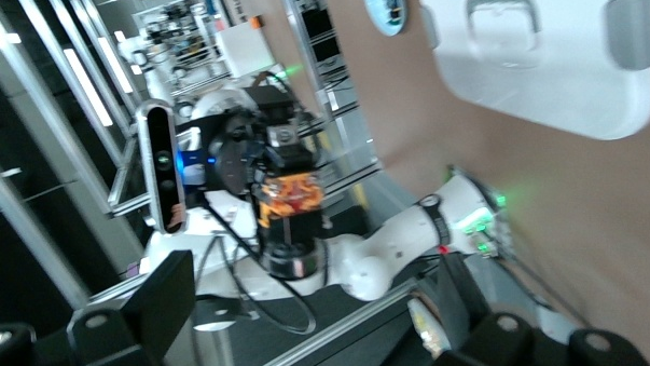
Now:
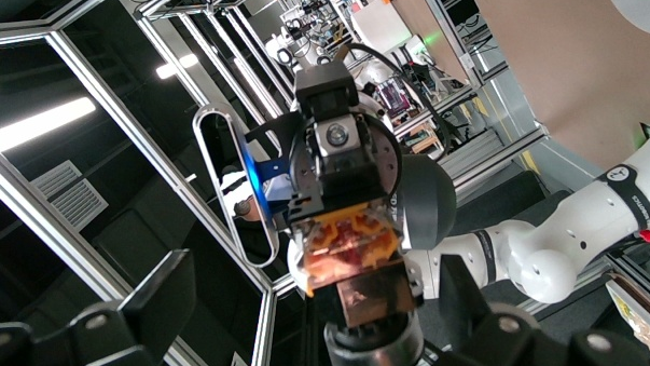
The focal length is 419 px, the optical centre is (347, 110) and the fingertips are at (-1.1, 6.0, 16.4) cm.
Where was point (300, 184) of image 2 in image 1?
[223, 170]
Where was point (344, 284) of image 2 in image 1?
[288, 219]
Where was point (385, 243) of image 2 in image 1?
[315, 197]
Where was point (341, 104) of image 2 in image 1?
[284, 116]
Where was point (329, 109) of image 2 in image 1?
[277, 118]
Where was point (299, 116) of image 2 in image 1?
[224, 120]
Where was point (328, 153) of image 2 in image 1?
[279, 145]
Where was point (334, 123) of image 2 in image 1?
[282, 127]
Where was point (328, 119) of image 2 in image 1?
[275, 124]
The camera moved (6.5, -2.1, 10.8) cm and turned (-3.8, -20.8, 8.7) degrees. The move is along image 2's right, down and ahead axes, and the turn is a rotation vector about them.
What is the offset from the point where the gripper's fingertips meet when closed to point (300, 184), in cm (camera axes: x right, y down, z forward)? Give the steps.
In image 1: (223, 170)
Lens distortion: small
Corrected for the turn = (223, 170) rotated by (3.8, 20.8, -8.7) degrees = (386, 146)
Shift in x = 386 - 300 = 86 px
Pixels from centre = 386 - 347 = 39 px
Depth = (focal length × move right - pixels from centre × move ahead) / shift = (419 × 6.5 - 39 × 10.8) / 86 = (2723.5 - 421.2) / 86 = 2302.3 / 86 = 26.8 cm
Right of the camera = (x - centre x) × depth / focal length = (300 - 347) × 26.8 / 419 = -3.0 cm
Down from the camera = (y - centre y) × depth / focal length = (184 - 110) × 26.8 / 419 = 4.7 cm
From the fingertips = (right, down, depth) - fingertips = (-3.0, 4.7, 26.8) - (-1.1, 6.0, 16.4) = (-1.9, -1.3, 10.4) cm
Would the fingertips close on that exact spot? no
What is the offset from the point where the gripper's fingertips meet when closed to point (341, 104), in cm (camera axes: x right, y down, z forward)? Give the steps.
In image 1: (284, 116)
Lens distortion: small
Corrected for the turn = (284, 116) rotated by (3.8, 20.8, -8.7) degrees = (437, 86)
Shift in x = 437 - 341 = 96 px
Pixels from centre = 437 - 347 = 90 px
Depth = (focal length × move right - pixels from centre × move ahead) / shift = (419 × 6.5 - 90 × 10.8) / 96 = (2723.5 - 972) / 96 = 1751.5 / 96 = 18.2 cm
Right of the camera = (x - centre x) × depth / focal length = (341 - 347) × 18.2 / 419 = -0.3 cm
Down from the camera = (y - centre y) × depth / focal length = (104 - 110) × 18.2 / 419 = -0.3 cm
From the fingertips = (right, down, depth) - fingertips = (-0.3, -0.3, 18.2) - (-1.1, 6.0, 16.4) = (0.8, -6.3, 1.8) cm
Would the fingertips close on that exact spot? no
